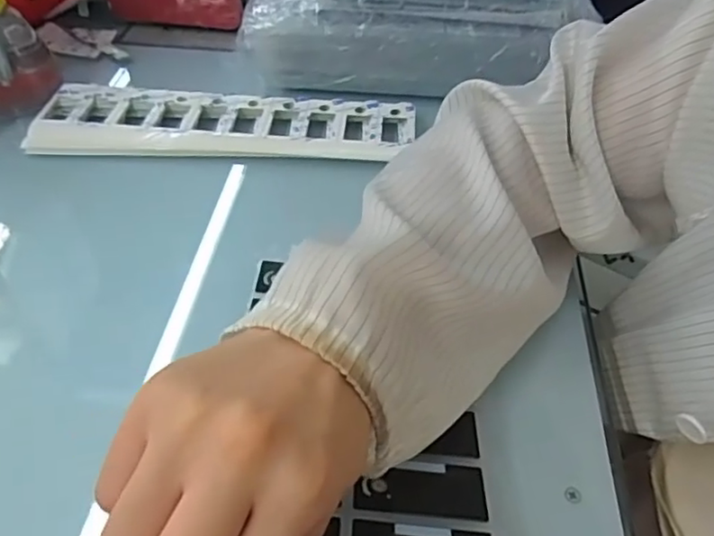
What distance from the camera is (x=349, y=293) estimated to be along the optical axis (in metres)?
0.23

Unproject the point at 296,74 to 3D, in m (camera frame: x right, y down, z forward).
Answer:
(-0.050, -0.162, 0.514)

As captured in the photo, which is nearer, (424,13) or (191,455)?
(191,455)

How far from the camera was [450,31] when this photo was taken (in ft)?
1.59

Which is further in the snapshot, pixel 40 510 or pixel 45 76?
pixel 40 510

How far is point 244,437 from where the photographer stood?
0.17 meters

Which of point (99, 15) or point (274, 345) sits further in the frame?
point (99, 15)

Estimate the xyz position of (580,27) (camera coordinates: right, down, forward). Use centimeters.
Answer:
(12.9, -13.9, 34.5)

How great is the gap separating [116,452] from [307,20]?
1.260 feet

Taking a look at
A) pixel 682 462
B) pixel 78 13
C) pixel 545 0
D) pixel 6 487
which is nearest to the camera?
pixel 682 462

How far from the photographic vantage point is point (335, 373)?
217mm

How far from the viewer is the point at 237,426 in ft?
0.58

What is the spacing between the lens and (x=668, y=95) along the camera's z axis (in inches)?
11.38

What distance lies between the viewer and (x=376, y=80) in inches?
20.02

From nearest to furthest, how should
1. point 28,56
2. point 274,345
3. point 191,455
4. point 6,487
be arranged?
point 191,455 < point 274,345 < point 28,56 < point 6,487

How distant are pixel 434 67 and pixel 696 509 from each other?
0.36 m

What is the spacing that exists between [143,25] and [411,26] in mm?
282

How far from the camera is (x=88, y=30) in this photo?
58.9 centimetres

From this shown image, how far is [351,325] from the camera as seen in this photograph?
0.23 meters

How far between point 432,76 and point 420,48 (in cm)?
2.5

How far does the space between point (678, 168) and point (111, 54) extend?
489 mm

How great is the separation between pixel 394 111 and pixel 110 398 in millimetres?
983

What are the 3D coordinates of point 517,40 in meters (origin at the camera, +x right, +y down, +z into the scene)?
(0.129, -0.183, 0.483)
